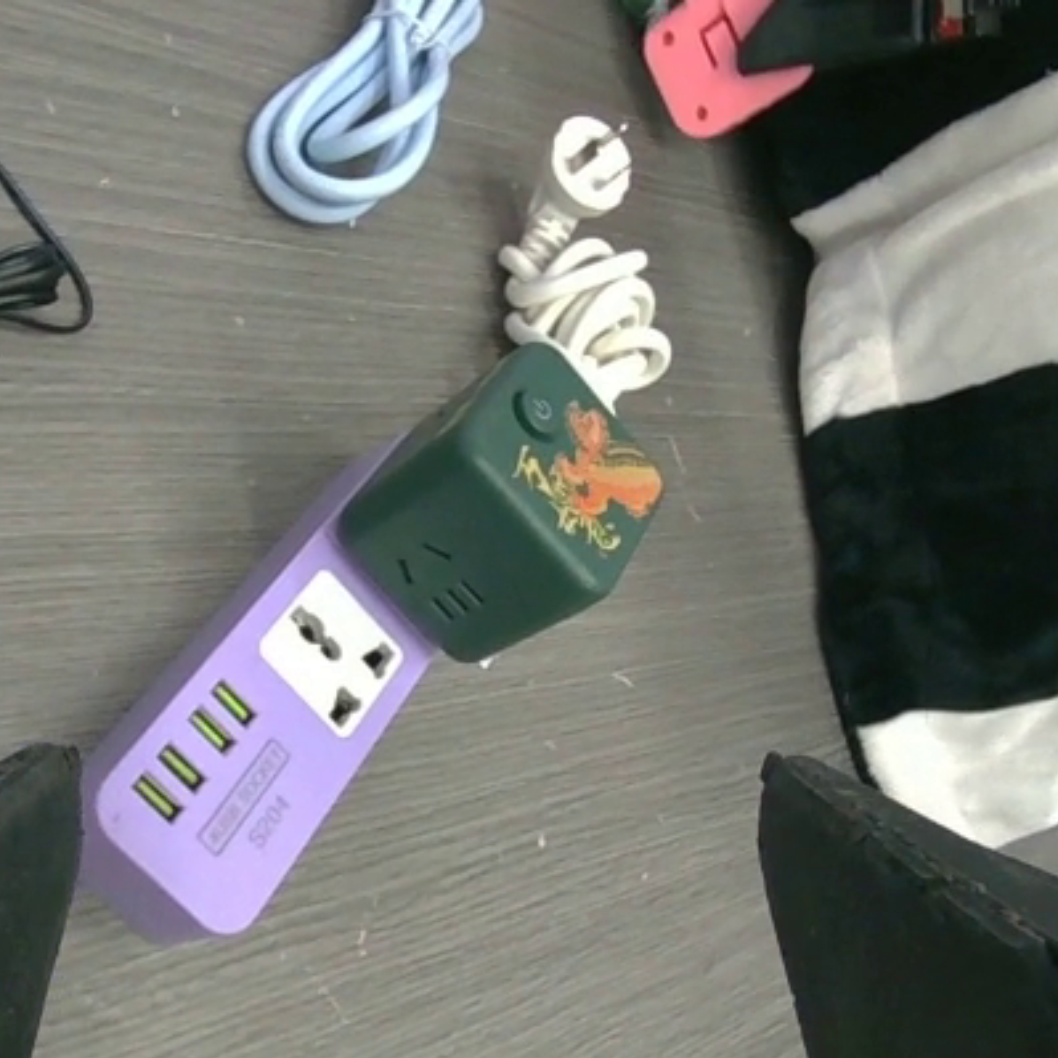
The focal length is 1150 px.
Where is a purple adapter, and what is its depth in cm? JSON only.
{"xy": [224, 767], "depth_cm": 27.2}
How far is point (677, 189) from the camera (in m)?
0.535
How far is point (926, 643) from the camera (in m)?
0.498
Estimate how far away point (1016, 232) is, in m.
0.490
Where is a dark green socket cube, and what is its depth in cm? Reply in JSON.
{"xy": [497, 523], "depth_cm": 27.6}
